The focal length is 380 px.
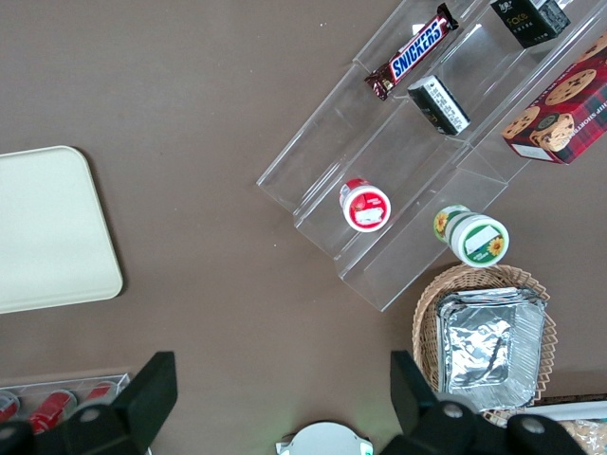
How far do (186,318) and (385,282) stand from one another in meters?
0.35

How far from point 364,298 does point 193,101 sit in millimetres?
393

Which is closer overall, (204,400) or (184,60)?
(184,60)

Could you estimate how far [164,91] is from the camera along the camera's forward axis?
0.54 meters

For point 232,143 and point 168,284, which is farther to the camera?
point 168,284

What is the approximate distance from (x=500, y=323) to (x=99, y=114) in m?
0.68

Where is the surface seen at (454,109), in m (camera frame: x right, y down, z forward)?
(0.158, -0.125, 0.410)

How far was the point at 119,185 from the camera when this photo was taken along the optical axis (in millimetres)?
580

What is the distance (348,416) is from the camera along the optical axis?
2.372 feet

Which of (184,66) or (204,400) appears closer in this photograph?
(184,66)

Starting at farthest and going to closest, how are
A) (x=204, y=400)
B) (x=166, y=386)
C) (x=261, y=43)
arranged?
(x=204, y=400), (x=261, y=43), (x=166, y=386)

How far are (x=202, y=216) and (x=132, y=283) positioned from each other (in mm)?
170

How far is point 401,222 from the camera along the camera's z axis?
0.58 meters

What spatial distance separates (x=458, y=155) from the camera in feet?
1.78

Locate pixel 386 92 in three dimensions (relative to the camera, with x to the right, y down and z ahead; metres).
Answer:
(0.100, -0.171, 0.487)

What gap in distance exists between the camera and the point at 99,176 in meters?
0.57

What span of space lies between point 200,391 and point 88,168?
1.408ft

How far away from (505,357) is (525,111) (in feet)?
1.25

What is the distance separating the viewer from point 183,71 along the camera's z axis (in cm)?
53.5

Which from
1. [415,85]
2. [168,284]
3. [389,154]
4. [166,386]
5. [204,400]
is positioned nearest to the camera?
[166,386]

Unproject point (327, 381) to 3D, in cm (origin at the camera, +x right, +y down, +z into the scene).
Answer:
(3.4, 28.9, 69.5)

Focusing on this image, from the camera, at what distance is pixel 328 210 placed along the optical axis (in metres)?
0.59

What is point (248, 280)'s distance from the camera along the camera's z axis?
63.1cm
